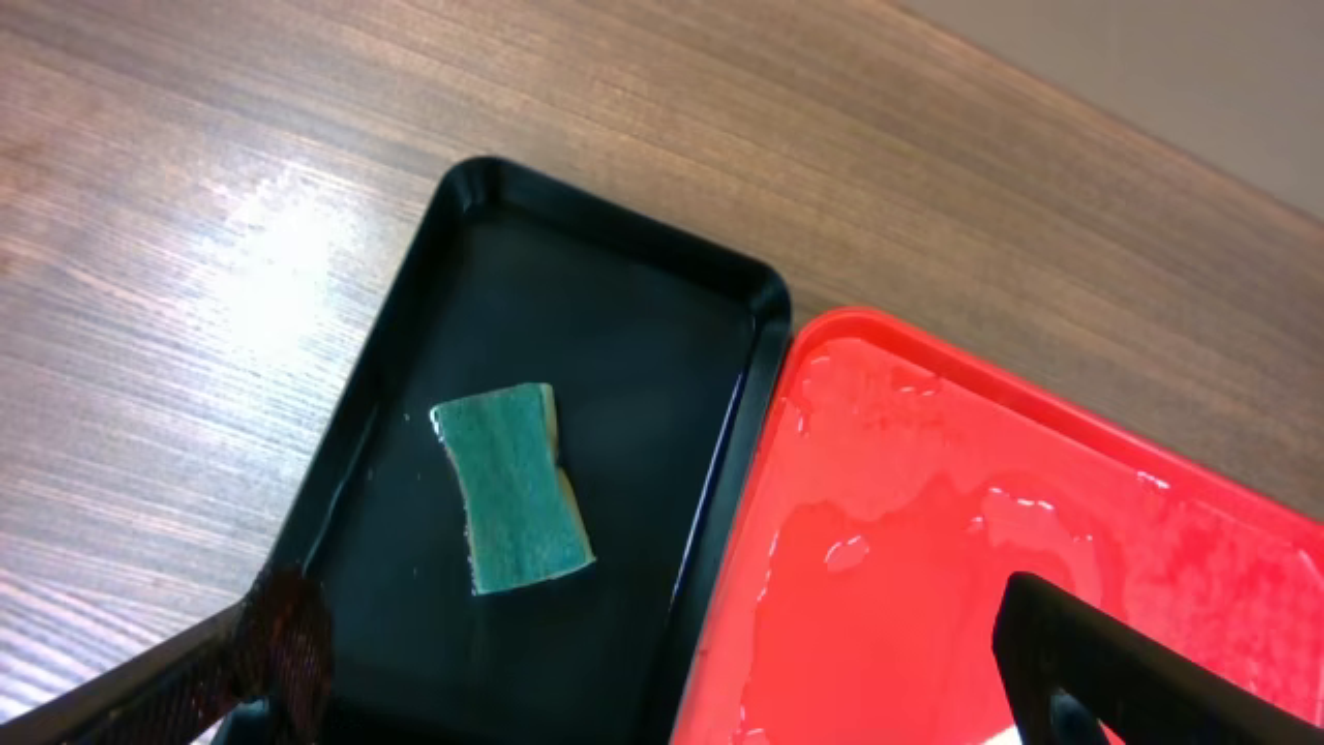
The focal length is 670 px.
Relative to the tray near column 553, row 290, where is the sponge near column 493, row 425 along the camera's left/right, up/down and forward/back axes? left 0.8 inches, then down 2.7 inches, then back 1.9 inches
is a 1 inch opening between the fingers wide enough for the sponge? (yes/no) no
